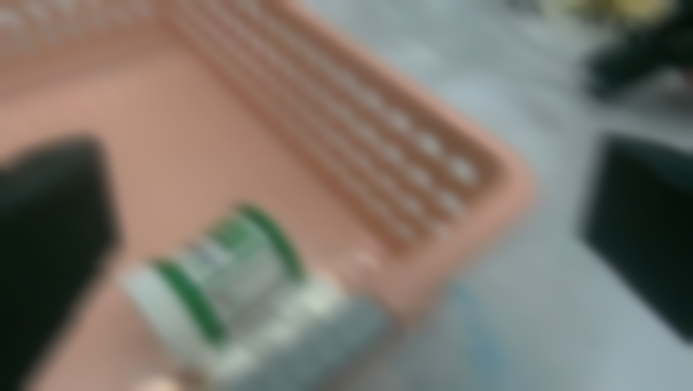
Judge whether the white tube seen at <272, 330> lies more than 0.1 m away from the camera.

Yes.

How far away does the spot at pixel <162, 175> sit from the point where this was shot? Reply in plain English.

About 0.238 m from the camera.

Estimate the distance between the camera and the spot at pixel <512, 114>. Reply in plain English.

Somewhere near 0.288 m.

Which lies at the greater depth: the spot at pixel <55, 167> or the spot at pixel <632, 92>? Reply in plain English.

Looks like the spot at pixel <632, 92>.

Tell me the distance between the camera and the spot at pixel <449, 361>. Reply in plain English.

0.187 m, roughly.

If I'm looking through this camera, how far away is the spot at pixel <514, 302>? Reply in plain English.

Looks like 0.206 m.

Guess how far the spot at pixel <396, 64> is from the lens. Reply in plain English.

Maybe 0.316 m.

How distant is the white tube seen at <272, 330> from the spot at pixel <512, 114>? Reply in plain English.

The distance is about 0.203 m.

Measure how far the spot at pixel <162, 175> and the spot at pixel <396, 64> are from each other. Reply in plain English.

roughly 0.168 m

